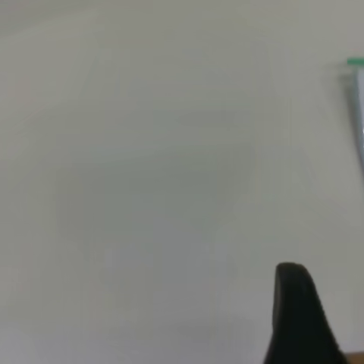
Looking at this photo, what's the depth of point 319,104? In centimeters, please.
About 56.6 cm
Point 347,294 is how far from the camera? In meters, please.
About 0.471 m
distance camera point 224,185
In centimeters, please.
About 52.9 cm
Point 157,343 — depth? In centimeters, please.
About 46.4 cm
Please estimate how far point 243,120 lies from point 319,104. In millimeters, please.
About 96 mm
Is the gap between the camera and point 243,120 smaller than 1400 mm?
Yep
